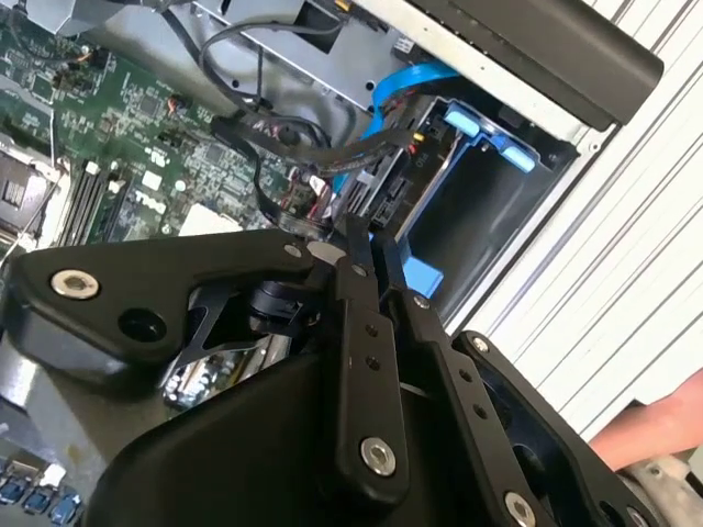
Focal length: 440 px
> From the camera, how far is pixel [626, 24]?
31.0 centimeters
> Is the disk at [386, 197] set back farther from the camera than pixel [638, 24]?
Nope
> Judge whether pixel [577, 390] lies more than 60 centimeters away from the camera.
Nope
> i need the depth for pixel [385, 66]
24.4 centimeters
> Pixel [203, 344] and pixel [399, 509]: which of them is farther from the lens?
Pixel [203, 344]
